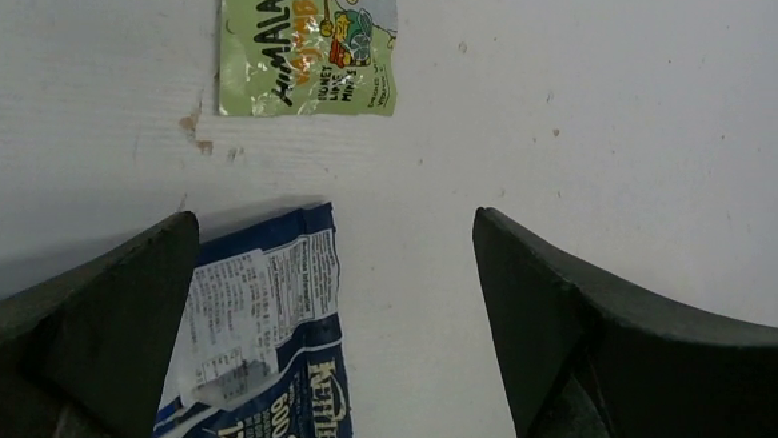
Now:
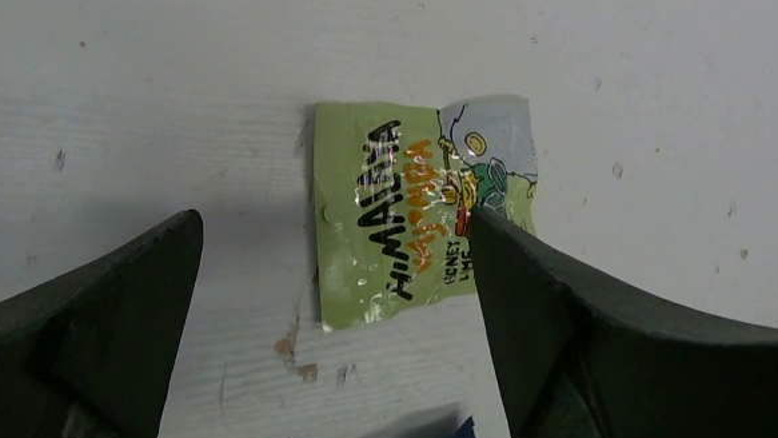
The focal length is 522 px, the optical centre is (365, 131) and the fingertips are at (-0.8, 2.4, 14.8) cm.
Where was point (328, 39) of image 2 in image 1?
out of view
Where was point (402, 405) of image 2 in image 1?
[278, 187]
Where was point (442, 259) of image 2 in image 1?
[317, 79]
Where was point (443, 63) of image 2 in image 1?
out of view
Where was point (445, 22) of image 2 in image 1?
out of view
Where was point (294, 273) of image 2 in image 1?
[200, 68]
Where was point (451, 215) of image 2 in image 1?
[326, 45]
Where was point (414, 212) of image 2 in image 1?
[298, 37]
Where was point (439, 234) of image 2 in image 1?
[316, 58]
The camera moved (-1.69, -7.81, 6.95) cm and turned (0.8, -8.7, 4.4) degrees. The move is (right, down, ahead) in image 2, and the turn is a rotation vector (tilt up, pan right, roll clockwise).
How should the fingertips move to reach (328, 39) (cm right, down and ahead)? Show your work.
Match in image 1: out of view, so can't triangulate
Depth by eye ≈ 21.3 cm
Right of the camera = (x - centre x) × depth / focal length = (328 - 365) × 21.3 / 522 = -1.5 cm
Down from the camera = (y - centre y) × depth / focal length = (39 - 131) × 21.3 / 522 = -3.8 cm
Offset = (right, down, depth) - fingertips = (-1.5, -3.8, 21.3) - (-0.8, 2.4, 14.8) = (-0.7, -6.2, 6.5) cm
Between the fingers? no
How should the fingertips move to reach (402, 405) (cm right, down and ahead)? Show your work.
Match in image 1: (278, 187)
Lens distortion: small
Without the rotation = (278, 187) rotated by (-0.8, 8.7, -4.4) degrees = (363, 197)
Disparity in y = 197 - 405 = -208 px
Pixels from centre = 197 - 131 = 66 px
Depth = (focal length × move down - pixels from centre × move ahead) / disparity = (522 × (-7.81) - 66 × 6.95) / (-208) = (-4076.82 - 458.7) / (-208) = -4535.52 / (-208) = 21.8 cm
Right of the camera ≈ 1.6 cm
Down from the camera ≈ 11.6 cm
Offset = (right, down, depth) - fingertips = (1.6, 11.6, 21.8) - (-0.8, 2.4, 14.8) = (2.4, 9.2, 7.0) cm
Between the fingers? no
